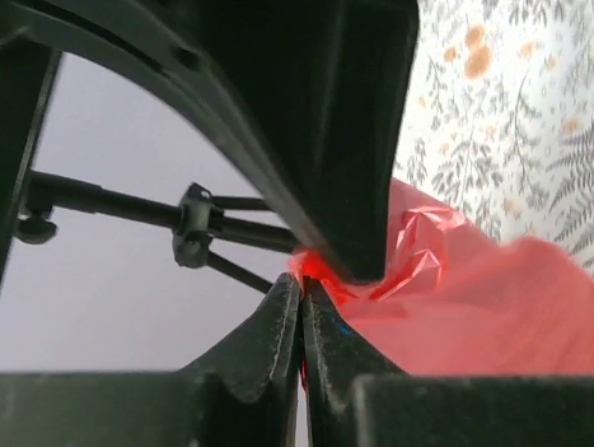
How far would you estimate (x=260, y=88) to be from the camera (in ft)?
0.42

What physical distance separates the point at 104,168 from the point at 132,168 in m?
0.03

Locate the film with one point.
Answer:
(508, 325)

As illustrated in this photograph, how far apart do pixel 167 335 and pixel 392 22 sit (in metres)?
0.55

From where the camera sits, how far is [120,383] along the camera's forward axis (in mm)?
33

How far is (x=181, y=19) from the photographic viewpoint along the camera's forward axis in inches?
4.45

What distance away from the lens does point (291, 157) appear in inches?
5.26

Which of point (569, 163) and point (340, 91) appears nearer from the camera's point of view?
point (340, 91)

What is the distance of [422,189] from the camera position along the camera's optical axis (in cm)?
62.9

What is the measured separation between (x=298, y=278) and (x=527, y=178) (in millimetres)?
438

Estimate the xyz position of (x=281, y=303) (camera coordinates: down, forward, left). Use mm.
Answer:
(18, 114, 3)

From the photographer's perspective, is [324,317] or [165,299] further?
[165,299]

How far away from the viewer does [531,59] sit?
0.53 m

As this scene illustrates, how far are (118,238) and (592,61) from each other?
0.54 m

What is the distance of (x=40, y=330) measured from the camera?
0.55 meters

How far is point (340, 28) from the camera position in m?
0.13

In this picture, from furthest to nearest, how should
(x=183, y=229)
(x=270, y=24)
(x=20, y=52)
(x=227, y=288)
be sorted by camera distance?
(x=227, y=288) → (x=183, y=229) → (x=20, y=52) → (x=270, y=24)

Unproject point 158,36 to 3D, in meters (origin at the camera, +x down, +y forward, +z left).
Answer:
(-0.043, 0.115, 0.032)
